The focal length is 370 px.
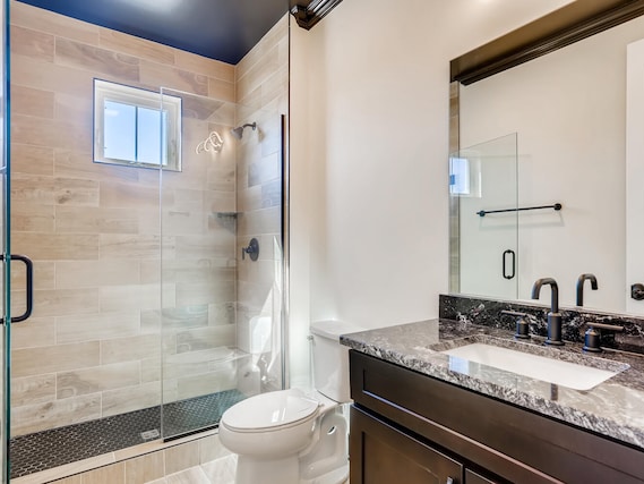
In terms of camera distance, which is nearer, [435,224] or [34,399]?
[435,224]

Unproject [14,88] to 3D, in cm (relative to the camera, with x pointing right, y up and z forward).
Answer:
(-184, 91, 224)

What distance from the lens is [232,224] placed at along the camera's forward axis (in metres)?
2.64

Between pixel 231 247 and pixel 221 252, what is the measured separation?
8 cm

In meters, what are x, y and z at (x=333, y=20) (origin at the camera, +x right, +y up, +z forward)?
(0.07, 1.36, 2.28)

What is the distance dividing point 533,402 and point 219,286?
2209 mm

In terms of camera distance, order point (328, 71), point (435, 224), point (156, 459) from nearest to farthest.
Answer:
point (435, 224) → point (156, 459) → point (328, 71)

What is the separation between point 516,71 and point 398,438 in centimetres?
135

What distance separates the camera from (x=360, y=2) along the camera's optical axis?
207 cm

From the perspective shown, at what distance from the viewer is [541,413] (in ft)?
2.41

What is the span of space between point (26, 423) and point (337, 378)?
1.91 metres

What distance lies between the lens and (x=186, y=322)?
2.51 m

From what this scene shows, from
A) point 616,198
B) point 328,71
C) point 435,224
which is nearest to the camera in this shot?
point 616,198

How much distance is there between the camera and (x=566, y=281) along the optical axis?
4.03ft

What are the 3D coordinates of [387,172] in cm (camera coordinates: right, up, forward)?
(34, 35, 190)

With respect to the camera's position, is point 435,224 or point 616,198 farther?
point 435,224

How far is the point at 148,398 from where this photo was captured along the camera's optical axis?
2.59m

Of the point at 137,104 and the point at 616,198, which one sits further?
the point at 137,104

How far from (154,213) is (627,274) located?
262cm

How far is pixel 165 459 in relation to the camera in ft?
6.55

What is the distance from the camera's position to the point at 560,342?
1139mm

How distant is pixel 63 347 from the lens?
2.35 meters

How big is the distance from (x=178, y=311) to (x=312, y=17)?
2095 millimetres
